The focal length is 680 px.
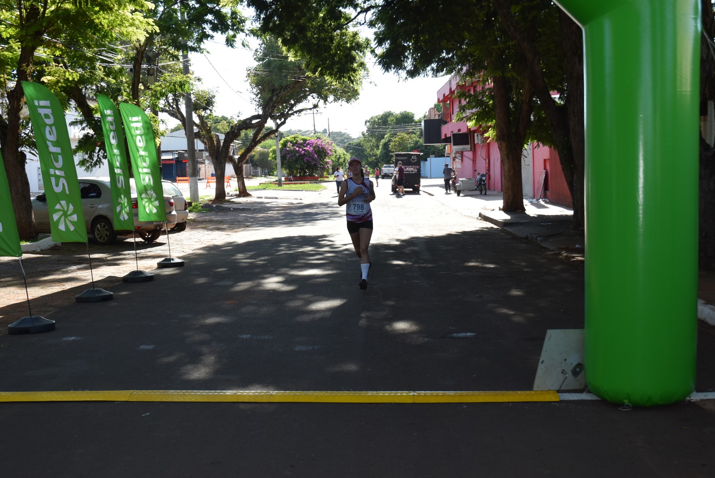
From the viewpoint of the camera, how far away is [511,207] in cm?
2198

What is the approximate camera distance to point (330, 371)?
5653 millimetres

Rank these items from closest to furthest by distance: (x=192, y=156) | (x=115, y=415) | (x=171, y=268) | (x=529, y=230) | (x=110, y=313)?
(x=115, y=415) → (x=110, y=313) → (x=171, y=268) → (x=529, y=230) → (x=192, y=156)

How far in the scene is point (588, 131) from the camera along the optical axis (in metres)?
4.60

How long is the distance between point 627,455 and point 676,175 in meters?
1.78

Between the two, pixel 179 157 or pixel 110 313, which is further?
pixel 179 157

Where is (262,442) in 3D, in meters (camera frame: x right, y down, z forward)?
(-0.58, 1.25, 4.19)

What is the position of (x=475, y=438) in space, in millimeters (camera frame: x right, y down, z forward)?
(723, 1225, 4141)

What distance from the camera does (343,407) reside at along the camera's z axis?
476 centimetres

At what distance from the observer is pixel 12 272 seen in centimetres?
1209

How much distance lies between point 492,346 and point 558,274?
4.51m

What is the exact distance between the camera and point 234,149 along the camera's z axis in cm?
5918

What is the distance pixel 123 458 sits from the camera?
3984 millimetres

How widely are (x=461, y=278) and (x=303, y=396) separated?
572cm

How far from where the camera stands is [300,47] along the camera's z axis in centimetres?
1776

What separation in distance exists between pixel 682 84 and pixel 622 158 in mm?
593

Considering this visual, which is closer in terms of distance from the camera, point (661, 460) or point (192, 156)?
point (661, 460)

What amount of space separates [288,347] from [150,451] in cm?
245

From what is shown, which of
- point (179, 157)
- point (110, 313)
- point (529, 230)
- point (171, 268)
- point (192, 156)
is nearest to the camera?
point (110, 313)

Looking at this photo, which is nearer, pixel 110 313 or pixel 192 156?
pixel 110 313

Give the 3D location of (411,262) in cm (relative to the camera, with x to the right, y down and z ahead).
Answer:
(97, 42, 1210)

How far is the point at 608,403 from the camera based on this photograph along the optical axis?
463cm

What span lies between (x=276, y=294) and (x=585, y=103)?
555 centimetres
